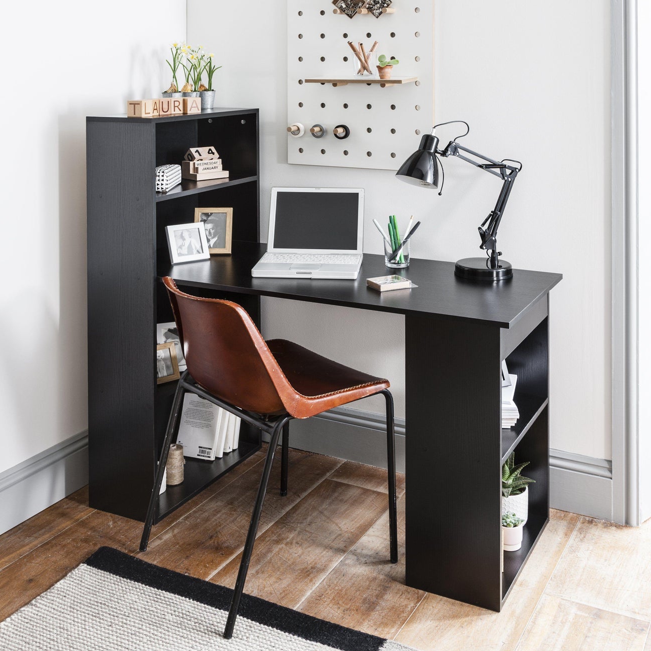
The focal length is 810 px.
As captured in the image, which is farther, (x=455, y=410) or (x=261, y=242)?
(x=261, y=242)

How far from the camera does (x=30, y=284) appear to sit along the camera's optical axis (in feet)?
7.78

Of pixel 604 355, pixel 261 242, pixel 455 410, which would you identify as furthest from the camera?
pixel 261 242

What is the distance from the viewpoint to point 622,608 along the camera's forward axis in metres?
2.02

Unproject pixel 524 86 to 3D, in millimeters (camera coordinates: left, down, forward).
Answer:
(-571, -686, 2345)

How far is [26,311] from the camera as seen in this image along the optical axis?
2.37 metres

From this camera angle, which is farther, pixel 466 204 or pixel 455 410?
pixel 466 204

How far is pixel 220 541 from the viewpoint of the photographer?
2.33 m

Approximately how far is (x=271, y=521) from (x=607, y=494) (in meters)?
1.01

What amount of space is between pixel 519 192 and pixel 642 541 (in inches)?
42.1

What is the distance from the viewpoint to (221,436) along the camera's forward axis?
2.71 meters

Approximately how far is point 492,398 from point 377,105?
109 centimetres

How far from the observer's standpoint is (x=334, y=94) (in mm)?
2627

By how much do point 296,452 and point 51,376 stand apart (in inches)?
36.4

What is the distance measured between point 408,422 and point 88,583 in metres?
0.93

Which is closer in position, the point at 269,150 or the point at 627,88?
the point at 627,88

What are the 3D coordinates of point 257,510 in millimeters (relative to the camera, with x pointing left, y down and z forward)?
(158, 432, 1896)

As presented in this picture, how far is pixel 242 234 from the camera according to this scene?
279 centimetres

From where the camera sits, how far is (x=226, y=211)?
8.51 ft

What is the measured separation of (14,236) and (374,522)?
52.7 inches

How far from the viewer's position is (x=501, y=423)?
6.49ft

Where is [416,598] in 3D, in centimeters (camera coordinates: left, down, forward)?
(-23, 70, 207)

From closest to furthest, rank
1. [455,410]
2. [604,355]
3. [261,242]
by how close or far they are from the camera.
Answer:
[455,410] → [604,355] → [261,242]
